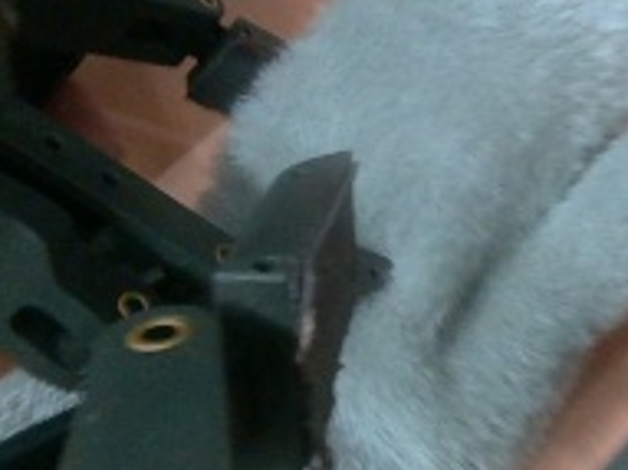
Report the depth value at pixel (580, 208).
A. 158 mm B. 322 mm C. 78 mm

A

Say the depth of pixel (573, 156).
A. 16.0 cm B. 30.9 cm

A

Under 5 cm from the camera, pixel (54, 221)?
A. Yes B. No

B

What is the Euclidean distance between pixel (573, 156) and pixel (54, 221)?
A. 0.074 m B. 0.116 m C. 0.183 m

B

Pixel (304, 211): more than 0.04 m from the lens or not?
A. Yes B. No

A

